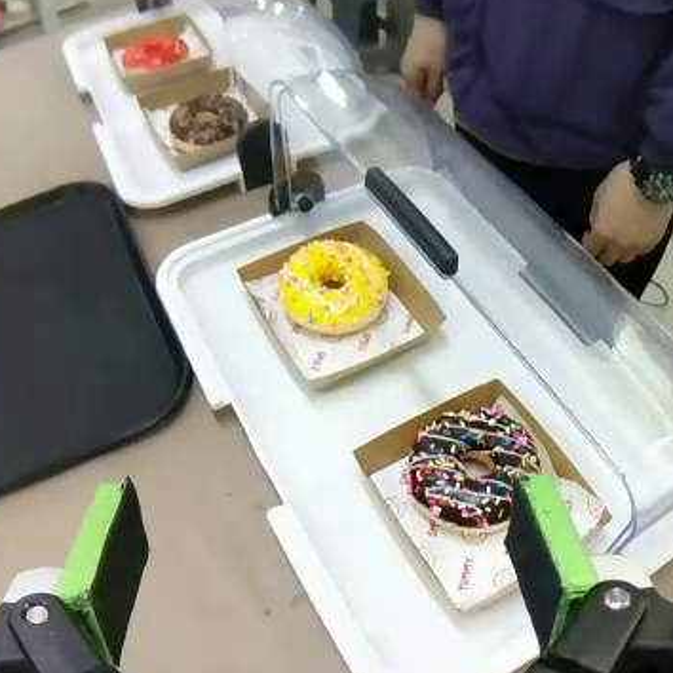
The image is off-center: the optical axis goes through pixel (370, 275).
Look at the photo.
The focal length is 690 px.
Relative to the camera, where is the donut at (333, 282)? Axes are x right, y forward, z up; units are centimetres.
(-3.2, 60.1, -0.6)
